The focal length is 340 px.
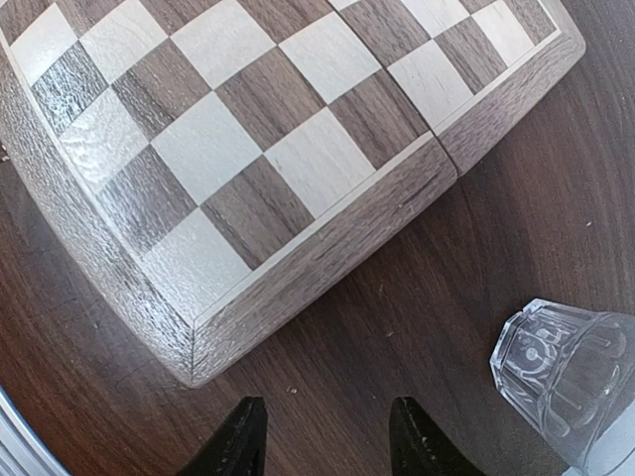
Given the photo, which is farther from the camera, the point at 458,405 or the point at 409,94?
the point at 458,405

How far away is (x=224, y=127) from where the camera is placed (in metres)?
0.112

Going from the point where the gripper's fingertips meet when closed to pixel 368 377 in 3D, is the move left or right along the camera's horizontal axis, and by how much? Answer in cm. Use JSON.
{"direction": "right", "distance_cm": 2.2}

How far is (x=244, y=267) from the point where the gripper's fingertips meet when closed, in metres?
0.059

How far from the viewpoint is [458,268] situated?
0.163 metres

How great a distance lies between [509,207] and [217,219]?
0.487 ft

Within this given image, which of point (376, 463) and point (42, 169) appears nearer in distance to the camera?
point (42, 169)

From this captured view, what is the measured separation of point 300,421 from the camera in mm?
157

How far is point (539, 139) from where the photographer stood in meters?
0.166

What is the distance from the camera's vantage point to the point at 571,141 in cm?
17.1

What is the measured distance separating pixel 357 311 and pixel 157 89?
0.128 m

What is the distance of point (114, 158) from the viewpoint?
0.106m

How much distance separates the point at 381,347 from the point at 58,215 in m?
0.158

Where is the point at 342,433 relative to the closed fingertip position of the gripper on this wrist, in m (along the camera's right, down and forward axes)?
(0.009, 0.054, 0.070)

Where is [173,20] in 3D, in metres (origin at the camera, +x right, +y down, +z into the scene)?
(-0.058, -0.084, 0.104)

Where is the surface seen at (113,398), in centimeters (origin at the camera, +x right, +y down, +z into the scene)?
(-10.9, 8.5, 13.8)

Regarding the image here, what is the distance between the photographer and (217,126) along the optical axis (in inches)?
4.40

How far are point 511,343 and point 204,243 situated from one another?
0.550 feet

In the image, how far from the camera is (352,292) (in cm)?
15.4

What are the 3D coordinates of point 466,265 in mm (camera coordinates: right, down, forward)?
(75, 15, 164)

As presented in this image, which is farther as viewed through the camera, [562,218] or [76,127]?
[562,218]

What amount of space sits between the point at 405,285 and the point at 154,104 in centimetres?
13.5

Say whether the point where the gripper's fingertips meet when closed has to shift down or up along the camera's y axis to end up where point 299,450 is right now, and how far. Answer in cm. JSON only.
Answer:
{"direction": "down", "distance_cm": 6.3}

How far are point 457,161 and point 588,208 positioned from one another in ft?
0.445

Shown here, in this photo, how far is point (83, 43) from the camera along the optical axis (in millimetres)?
98
